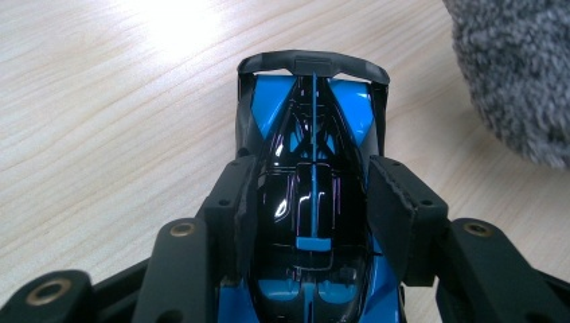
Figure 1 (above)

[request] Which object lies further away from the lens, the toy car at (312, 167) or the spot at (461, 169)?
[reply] The spot at (461, 169)
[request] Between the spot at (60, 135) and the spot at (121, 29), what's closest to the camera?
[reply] The spot at (60, 135)
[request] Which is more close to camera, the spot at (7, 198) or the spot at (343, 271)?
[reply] The spot at (343, 271)
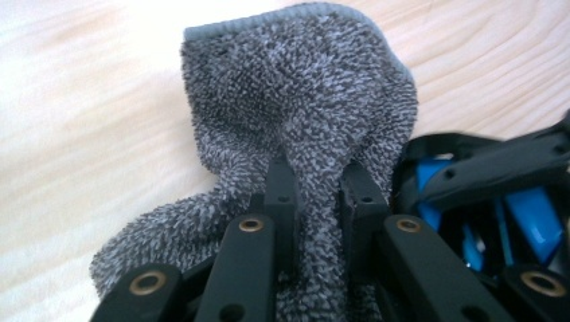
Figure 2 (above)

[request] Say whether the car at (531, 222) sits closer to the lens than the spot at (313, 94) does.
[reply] No
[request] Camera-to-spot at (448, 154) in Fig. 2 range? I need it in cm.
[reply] ~11.4 cm
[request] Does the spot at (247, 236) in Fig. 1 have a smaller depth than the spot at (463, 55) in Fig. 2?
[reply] Yes
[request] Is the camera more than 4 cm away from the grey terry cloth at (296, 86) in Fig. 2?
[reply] Yes
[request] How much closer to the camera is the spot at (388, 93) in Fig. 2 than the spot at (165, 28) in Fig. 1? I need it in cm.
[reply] 8.5 cm
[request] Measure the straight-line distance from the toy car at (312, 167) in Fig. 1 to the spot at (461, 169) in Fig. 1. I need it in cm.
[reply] ~10.4 cm
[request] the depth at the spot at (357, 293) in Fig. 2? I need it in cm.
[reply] ~7.7 cm
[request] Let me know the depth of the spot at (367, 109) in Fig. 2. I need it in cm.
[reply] ~8.1 cm
